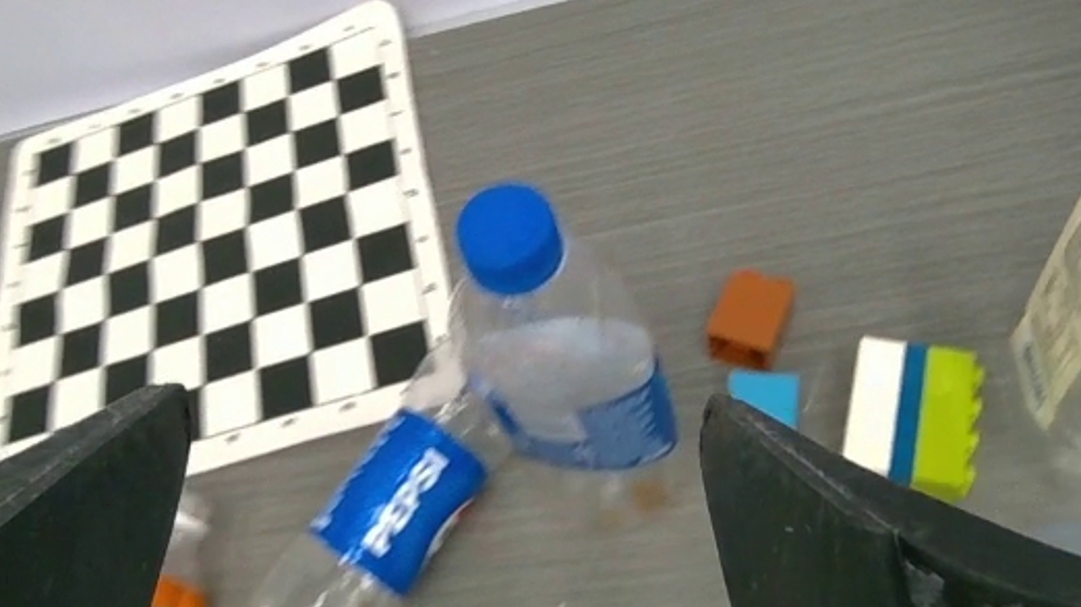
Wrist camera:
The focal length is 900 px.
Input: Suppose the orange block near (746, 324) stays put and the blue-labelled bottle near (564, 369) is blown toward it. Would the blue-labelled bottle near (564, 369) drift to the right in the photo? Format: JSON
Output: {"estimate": "yes"}
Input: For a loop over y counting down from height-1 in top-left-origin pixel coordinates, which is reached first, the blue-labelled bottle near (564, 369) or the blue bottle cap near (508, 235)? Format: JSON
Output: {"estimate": "the blue-labelled bottle"}
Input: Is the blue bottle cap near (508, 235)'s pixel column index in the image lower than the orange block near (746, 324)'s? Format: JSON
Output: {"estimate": "yes"}
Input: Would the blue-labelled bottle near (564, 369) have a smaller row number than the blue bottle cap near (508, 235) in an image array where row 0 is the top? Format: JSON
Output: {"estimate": "no"}
